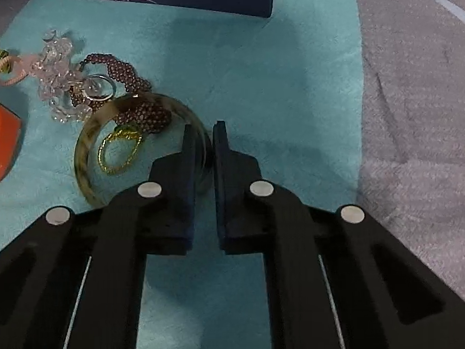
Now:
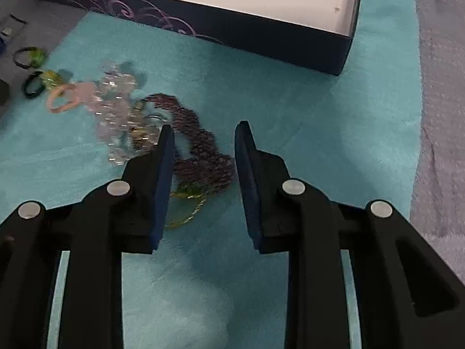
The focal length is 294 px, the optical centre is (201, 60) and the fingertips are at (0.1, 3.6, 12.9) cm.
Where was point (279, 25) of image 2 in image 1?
out of view
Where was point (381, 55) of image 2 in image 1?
out of view
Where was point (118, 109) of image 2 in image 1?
[59, 72]
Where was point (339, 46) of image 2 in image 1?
out of view
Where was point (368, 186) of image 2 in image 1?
[309, 115]
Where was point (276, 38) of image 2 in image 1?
out of view
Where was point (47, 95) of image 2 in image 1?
out of view
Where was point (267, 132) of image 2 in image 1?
[199, 72]
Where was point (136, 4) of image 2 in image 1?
out of view
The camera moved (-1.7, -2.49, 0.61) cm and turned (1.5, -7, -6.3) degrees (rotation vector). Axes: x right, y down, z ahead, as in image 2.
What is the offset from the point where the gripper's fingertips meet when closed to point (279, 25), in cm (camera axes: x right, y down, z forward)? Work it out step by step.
In image 1: out of view, so can't triangulate
Estimated depth ~ 14.9 cm
Right of the camera = (x - centre x) * depth / focal length = (279 - 201) * 14.9 / 294 = 4.0 cm
Down from the camera = (y - centre y) * depth / focal length = (25 - 60) * 14.9 / 294 = -1.8 cm
From the fingertips = (right, down, depth) - fingertips = (4.0, -1.8, 14.9) - (0.1, 3.6, 12.9) = (3.9, -5.4, 2.0) cm
Would the fingertips close on that exact spot? no
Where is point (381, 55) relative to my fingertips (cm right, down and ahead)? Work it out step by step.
In image 1: out of view, so can't triangulate
Estimated depth ~ 16.1 cm
Right of the camera ~ 11.4 cm
Down from the camera ~ -0.3 cm
From the fingertips = (right, down, depth) - fingertips = (11.4, -0.3, 16.1) - (0.1, 3.6, 12.9) = (11.3, -3.9, 3.2) cm
Would the fingertips close on that exact spot? no
